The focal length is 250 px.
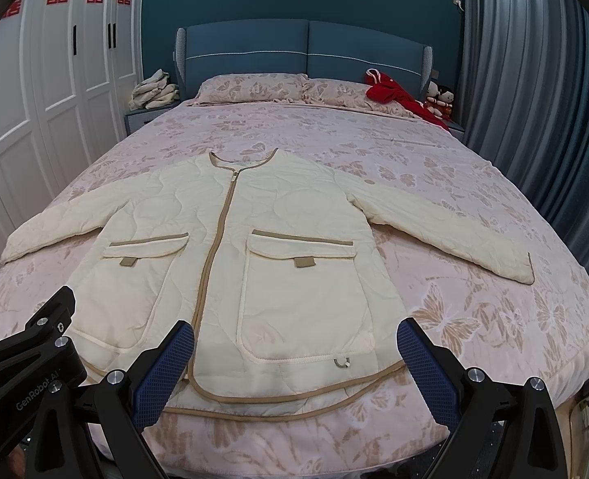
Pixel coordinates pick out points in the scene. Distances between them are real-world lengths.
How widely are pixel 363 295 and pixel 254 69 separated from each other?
68.02 inches

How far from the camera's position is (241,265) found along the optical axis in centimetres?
34.2

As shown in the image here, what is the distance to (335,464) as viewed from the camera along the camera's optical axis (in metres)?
0.18

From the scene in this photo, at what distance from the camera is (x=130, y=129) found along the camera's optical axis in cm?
155.1

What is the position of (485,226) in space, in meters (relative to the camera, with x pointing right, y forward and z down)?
(0.459, 0.483, -0.037)

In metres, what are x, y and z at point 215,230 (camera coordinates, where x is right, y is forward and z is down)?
(-0.131, 0.407, -0.016)

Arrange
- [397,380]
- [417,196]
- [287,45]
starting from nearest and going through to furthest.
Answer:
[397,380]
[417,196]
[287,45]

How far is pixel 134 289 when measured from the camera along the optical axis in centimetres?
28.9

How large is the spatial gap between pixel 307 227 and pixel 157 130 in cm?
92.2

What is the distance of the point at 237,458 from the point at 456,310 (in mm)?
349

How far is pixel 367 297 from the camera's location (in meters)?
0.30

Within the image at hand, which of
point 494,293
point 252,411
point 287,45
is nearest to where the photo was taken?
point 252,411

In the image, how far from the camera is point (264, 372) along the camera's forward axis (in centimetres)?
23.1

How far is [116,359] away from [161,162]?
0.61m

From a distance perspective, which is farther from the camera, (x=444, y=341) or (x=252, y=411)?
(x=444, y=341)

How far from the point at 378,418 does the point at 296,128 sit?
0.94 meters

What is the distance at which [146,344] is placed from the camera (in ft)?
0.77

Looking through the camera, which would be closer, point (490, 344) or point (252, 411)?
point (252, 411)

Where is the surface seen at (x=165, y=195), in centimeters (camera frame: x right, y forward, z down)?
(-26.9, 47.7, -9.5)

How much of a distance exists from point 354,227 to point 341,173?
0.21m

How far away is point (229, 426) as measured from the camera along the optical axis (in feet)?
0.66

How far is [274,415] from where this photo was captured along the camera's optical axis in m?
0.21

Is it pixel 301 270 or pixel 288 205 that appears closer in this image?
pixel 301 270
